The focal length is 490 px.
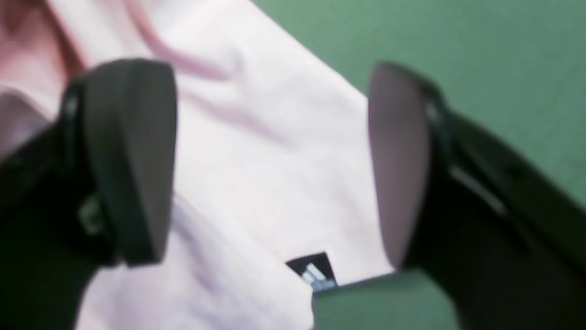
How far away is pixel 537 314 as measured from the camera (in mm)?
67

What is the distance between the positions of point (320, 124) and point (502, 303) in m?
0.14

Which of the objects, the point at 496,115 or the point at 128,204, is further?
the point at 496,115

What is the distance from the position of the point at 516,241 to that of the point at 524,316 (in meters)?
0.01

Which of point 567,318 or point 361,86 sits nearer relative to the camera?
point 567,318

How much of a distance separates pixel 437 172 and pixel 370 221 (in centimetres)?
13.1

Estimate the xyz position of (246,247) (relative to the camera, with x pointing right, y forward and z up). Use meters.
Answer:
(-0.019, 0.201, -0.033)

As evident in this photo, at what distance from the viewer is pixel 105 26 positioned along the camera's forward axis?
19.7 centimetres

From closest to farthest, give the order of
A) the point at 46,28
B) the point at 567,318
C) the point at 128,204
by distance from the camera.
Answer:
the point at 567,318 → the point at 128,204 → the point at 46,28

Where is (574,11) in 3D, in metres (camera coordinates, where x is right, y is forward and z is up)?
(0.131, 0.228, 0.071)

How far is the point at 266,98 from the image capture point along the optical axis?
8.35 inches

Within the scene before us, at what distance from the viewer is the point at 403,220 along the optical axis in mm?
94

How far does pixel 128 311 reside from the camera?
194 millimetres

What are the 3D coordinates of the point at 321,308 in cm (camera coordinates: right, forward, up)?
(1.1, 20.7, -5.9)

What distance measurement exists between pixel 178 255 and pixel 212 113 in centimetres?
6.1

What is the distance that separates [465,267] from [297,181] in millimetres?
131

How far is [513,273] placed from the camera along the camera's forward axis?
0.232ft

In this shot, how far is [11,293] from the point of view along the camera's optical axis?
6.9 centimetres

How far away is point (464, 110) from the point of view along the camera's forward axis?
0.22 meters

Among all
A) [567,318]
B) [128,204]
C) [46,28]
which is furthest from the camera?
[46,28]

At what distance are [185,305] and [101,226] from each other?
119 mm

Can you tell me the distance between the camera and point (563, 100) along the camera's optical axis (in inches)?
8.78

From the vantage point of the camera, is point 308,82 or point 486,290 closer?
point 486,290
